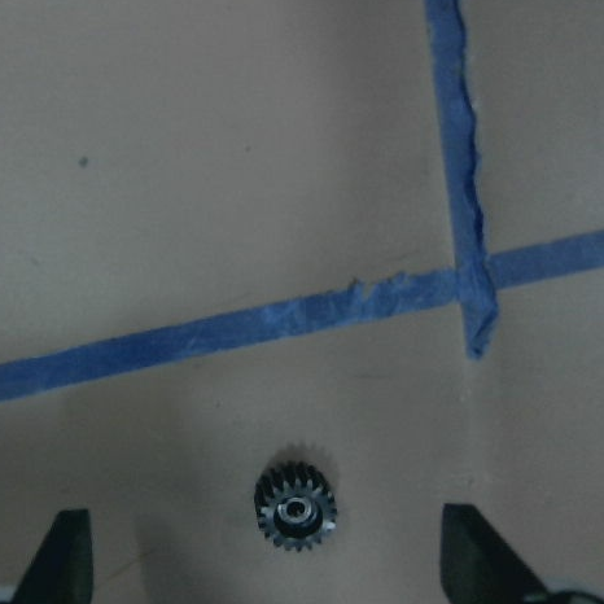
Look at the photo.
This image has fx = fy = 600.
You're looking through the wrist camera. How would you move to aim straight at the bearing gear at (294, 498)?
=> In the wrist camera view, aligning the jaws with the bearing gear at (294, 498) takes a move of 0.009 meters right and 0.004 meters up.
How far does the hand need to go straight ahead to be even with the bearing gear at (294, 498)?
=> The fingertips would draw even with the bearing gear at (294, 498) after a forward move of 0.005 meters.
